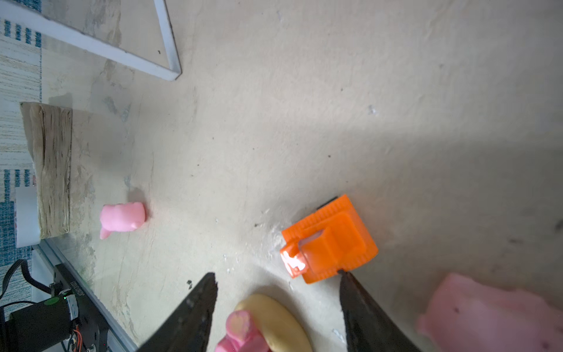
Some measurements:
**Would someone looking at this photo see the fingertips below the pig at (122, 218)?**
yes

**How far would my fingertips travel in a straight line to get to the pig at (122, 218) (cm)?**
17.4

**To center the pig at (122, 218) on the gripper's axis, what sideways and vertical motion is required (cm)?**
left 14.5, down 3.2

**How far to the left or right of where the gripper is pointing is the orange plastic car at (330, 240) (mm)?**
right 24

